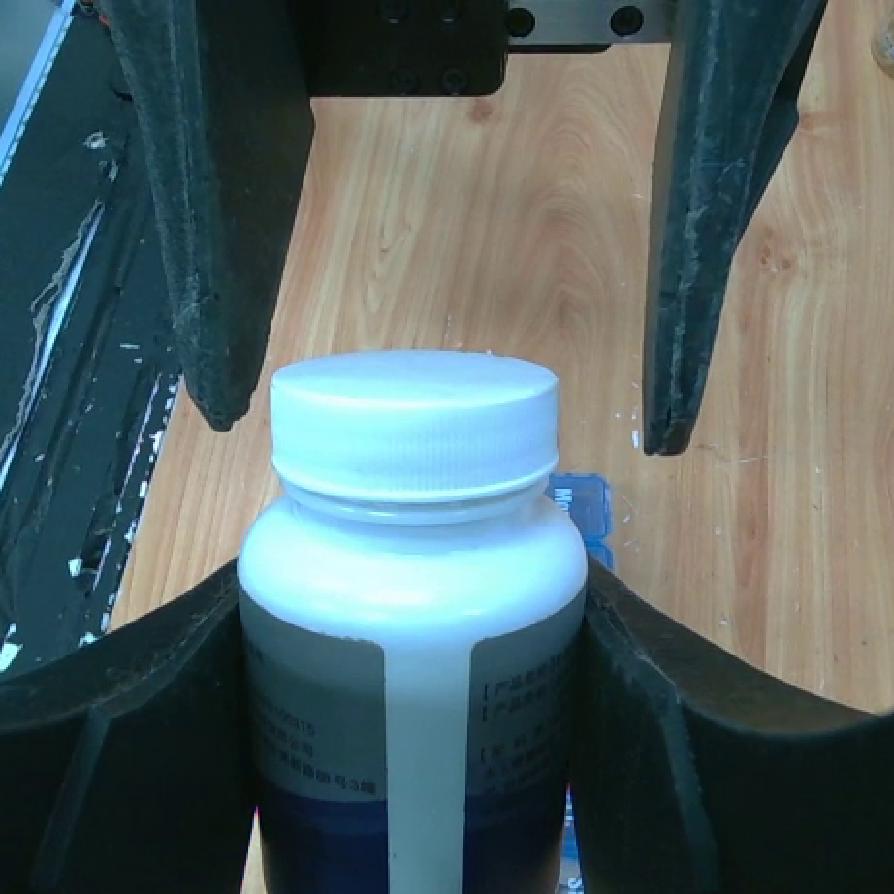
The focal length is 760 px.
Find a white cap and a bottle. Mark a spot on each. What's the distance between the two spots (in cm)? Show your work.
White cap: at (412, 425), depth ≈ 8.7 cm
Bottle: at (412, 580), depth ≈ 8.9 cm
Gap across the image ≈ 1.8 cm
Depth gap = 8.9 - 8.7 = 0.2 cm
Straight-line distance = sqrt(gap across the image^2 + depth gap^2) = sqrt(1.8^2 + 0.2^2) = 1.8 cm
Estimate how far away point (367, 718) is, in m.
0.091
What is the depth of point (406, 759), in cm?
9.2
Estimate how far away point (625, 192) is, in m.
0.386
